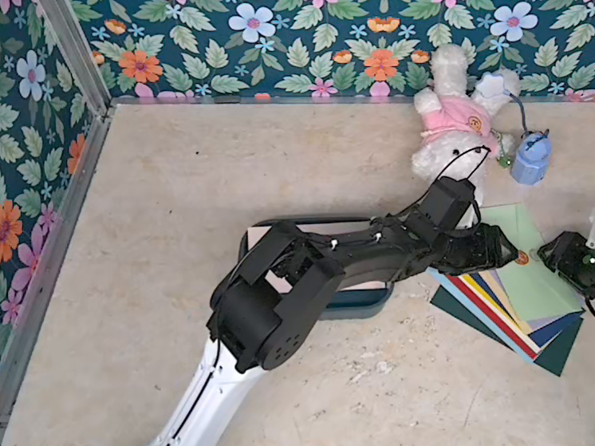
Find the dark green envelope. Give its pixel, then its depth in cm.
(554, 361), 88.7 cm
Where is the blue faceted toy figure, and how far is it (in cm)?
(534, 149), 103.2 cm
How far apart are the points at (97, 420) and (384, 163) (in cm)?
62.9
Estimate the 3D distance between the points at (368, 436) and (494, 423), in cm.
18.0
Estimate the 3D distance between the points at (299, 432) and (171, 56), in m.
0.743
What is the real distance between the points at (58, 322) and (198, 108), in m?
0.509
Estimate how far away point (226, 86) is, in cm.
123.9
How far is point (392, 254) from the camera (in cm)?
71.5
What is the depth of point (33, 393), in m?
0.866
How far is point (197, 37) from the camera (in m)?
1.143
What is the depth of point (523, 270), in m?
0.965
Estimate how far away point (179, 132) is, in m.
1.177
